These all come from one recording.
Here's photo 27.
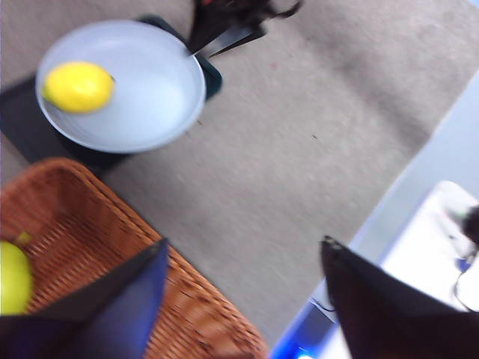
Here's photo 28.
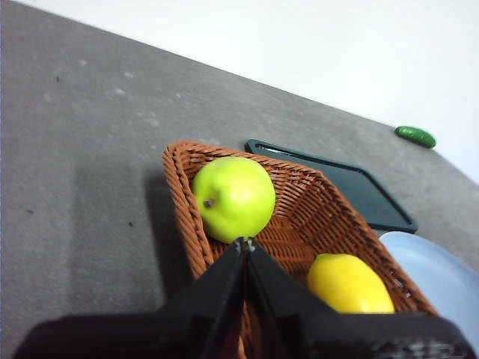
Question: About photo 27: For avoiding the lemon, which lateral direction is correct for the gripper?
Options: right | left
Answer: right

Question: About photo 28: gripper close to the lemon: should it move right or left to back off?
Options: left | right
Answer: left

